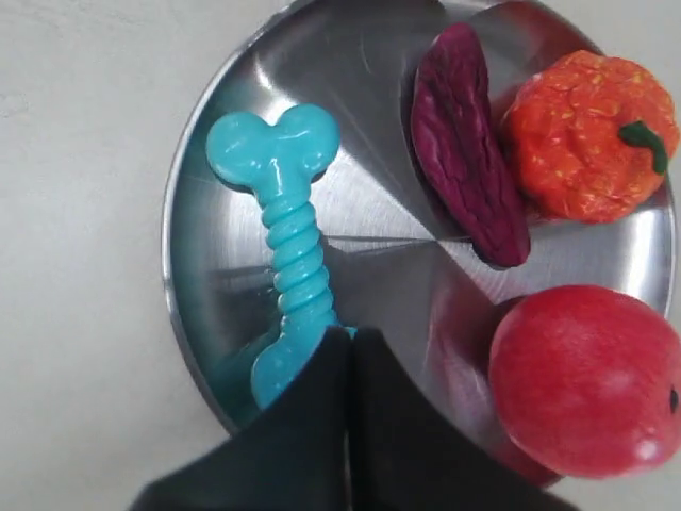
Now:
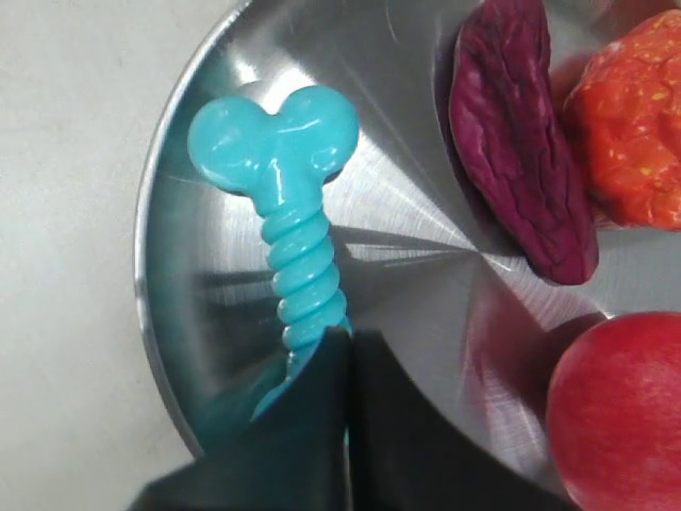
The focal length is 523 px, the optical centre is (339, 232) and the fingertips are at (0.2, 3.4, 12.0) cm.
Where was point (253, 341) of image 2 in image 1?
[254, 311]
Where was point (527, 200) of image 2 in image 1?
[471, 197]
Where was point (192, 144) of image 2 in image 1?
[209, 147]
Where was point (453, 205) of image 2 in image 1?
[415, 203]
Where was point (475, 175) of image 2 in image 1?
[432, 177]
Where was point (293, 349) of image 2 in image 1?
[285, 312]
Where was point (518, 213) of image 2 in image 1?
[465, 208]
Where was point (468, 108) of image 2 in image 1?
[425, 124]
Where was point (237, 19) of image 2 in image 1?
[247, 51]
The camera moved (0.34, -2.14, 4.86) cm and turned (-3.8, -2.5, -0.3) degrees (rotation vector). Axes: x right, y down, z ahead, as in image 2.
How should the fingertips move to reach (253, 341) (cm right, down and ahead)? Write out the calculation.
In image 1: (254, 311)
Lens distortion: small
Without the rotation = (254, 311) rotated by (3.8, 2.5, 0.3) degrees = (278, 275)
Shift in y = 275 - 341 = -66 px
Pixels from centre = 275 - 232 = 43 px
Depth = (focal length * move down - pixels from centre * move ahead) / shift = (523 * (-2.14) - 43 * 4.86) / (-66) = (-1119.22 - 208.98) / (-66) = -1328.2 / (-66) = 20.1 cm
Right of the camera = (x - centre x) * depth / focal length = (253 - 339) * 20.1 / 523 = -3.3 cm
Down from the camera = (y - centre y) * depth / focal length = (341 - 232) * 20.1 / 523 = 4.2 cm
From the fingertips = (right, down, depth) - fingertips = (-3.3, 4.2, 20.1) - (0.2, 3.4, 12.0) = (-3.5, 0.8, 8.1) cm
If I closed now, would that point be between the fingertips? no
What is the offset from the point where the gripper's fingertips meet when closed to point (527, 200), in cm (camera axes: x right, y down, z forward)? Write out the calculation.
In image 1: (471, 197)
Lens distortion: small
Without the rotation = (471, 197) rotated by (3.8, 2.5, 0.3) degrees = (497, 162)
Shift in y = 162 - 200 = -38 px
Pixels from centre = 162 - 232 = -70 px
Depth = (focal length * move down - pixels from centre * move ahead) / shift = (523 * (-2.14) - (-70) * 4.86) / (-38) = (-1119.22 - (-340.2)) / (-38) = -779.02 / (-38) = 20.5 cm
Right of the camera = (x - centre x) * depth / focal length = (527 - 339) * 20.5 / 523 = 7.4 cm
Down from the camera = (y - centre y) * depth / focal length = (200 - 232) * 20.5 / 523 = -1.3 cm
From the fingertips = (right, down, depth) - fingertips = (7.4, -1.3, 20.5) - (0.2, 3.4, 12.0) = (7.2, -4.7, 8.5) cm
If I closed now, would that point be between the fingertips? no
